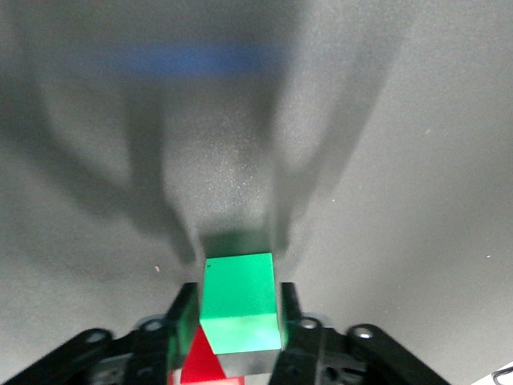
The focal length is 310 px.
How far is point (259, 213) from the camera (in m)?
0.148
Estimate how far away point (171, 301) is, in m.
0.189
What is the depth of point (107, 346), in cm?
10.5
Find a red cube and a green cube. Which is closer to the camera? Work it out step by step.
Red cube: at (202, 363), depth ~ 16.0 cm
Green cube: at (239, 301), depth ~ 13.9 cm
Comparison: 13.9 < 16.0
Answer: green cube
